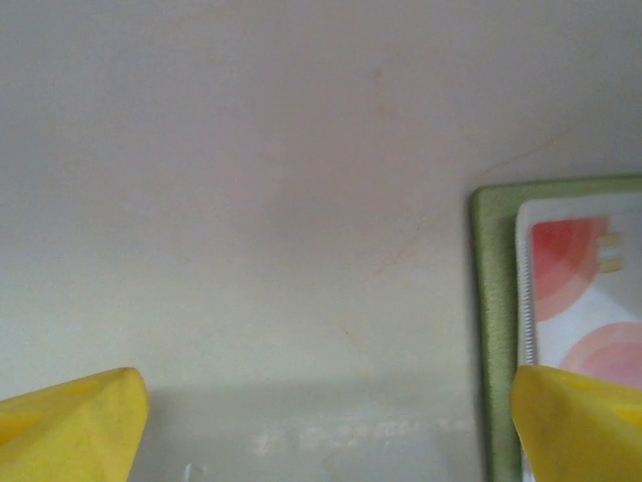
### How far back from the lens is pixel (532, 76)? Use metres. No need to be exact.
0.12 metres

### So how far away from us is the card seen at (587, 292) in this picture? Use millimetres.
126 millimetres

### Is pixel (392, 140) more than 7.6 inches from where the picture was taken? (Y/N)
N

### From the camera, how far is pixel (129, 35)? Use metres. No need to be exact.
0.11 metres

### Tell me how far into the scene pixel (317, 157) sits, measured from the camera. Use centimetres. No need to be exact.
12 centimetres

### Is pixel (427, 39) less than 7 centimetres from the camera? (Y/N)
N

